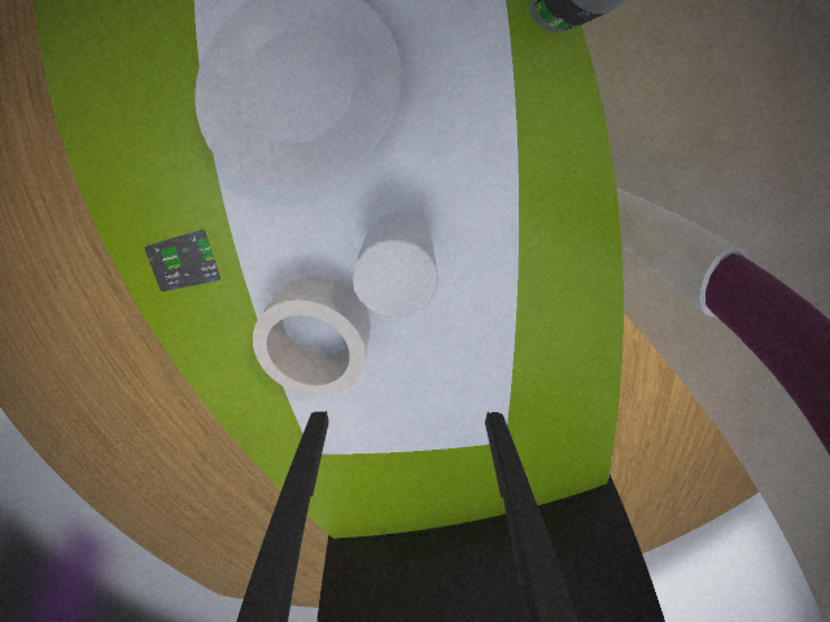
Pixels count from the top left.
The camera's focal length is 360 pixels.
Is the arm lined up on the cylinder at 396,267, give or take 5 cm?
Yes
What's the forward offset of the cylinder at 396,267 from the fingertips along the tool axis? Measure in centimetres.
11 cm
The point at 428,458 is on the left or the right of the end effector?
Right
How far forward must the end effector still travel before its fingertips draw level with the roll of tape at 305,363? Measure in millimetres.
167 mm
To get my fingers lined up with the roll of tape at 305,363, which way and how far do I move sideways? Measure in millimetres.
Left 103 mm
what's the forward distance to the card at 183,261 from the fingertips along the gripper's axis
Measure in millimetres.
185 mm
